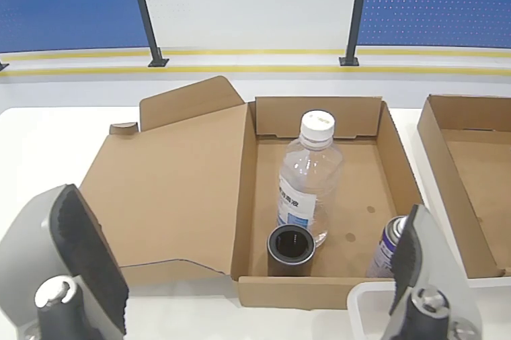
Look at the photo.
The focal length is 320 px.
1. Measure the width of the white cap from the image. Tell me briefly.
The white cap has a width of 2.9 centimeters.
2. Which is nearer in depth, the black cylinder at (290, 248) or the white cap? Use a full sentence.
Weighing the black cylinder at (290, 248) against the white cap for camera distance, the nearer is the white cap.
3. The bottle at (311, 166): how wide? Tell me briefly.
In reality, the bottle at (311, 166) is 5.8 centimeters wide.
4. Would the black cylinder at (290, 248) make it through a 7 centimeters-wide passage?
Yes
